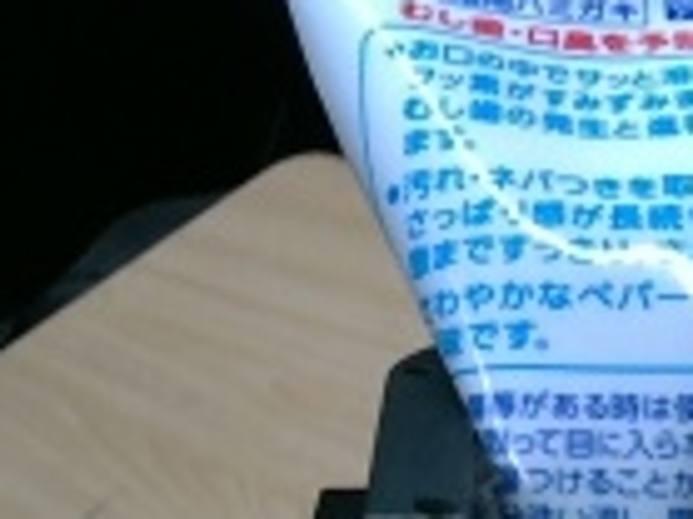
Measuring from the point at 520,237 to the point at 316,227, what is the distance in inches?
20.70

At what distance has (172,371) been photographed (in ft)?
1.722

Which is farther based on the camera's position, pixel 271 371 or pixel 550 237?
pixel 271 371

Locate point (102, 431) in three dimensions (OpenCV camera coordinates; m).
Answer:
(-0.108, 0.078, 0.498)

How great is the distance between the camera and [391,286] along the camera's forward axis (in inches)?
21.26

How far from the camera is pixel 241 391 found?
1.631 feet

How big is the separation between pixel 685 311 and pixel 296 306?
1.522 ft

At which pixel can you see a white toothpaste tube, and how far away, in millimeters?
(590, 192), 89 millimeters

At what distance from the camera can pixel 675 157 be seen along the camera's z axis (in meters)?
0.088

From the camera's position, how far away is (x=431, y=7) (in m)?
0.095

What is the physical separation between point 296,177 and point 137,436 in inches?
9.17

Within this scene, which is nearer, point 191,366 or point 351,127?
point 351,127

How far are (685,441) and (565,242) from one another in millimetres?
19

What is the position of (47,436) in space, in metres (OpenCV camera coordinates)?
(-0.134, 0.081, 0.506)

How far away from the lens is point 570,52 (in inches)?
3.61

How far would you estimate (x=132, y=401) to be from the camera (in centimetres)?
51.2

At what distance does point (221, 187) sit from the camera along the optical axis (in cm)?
167.7

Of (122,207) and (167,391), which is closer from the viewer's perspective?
(167,391)
